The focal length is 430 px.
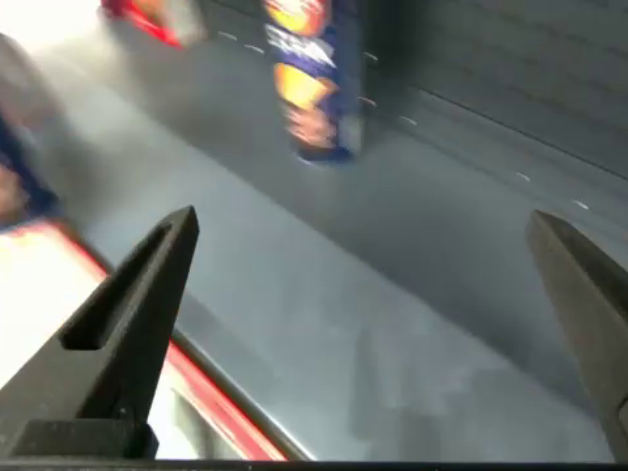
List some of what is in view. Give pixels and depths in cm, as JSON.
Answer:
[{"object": "standing can", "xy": [315, 79], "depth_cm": 36.2}]

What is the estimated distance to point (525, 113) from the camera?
0.348 metres

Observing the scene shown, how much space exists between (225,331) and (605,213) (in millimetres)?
312

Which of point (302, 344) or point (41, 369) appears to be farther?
point (302, 344)

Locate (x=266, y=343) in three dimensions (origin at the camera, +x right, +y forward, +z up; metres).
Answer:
(-0.036, 0.328, -0.082)

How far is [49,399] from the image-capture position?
6.8 centimetres

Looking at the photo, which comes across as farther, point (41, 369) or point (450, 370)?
point (450, 370)

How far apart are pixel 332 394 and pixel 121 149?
0.333 m

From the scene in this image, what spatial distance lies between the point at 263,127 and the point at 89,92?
9.00 inches

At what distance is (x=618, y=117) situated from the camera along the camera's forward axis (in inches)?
11.89

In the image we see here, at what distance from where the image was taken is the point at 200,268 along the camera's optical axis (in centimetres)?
37.3

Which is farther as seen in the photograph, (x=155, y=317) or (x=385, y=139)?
(x=385, y=139)

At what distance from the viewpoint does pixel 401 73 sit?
16.01 inches

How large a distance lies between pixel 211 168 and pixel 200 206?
0.046 meters

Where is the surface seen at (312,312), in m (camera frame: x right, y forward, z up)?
(-0.001, 0.340, -0.061)

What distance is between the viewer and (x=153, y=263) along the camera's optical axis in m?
0.097

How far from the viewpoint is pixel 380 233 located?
0.372 meters

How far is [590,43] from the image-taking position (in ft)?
0.928
